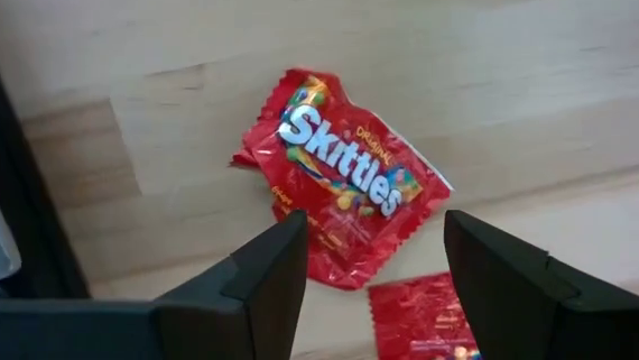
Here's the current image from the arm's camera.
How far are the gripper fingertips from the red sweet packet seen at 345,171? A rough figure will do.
3 cm.
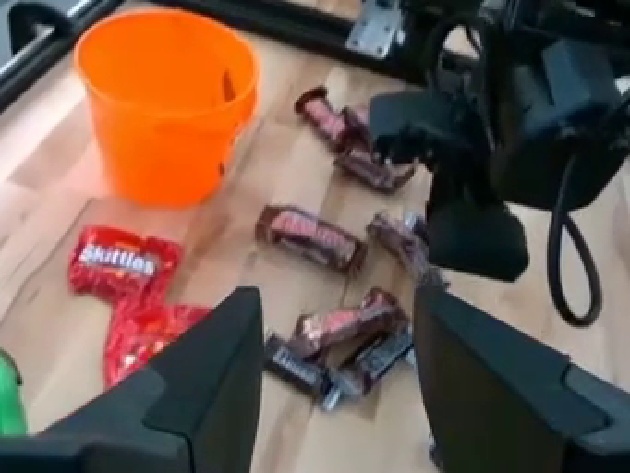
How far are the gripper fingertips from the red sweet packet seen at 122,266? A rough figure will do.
38 cm.
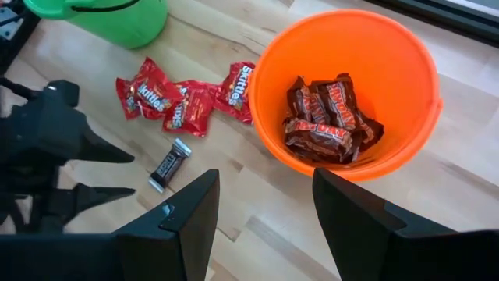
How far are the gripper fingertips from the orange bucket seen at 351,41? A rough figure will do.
19 cm.
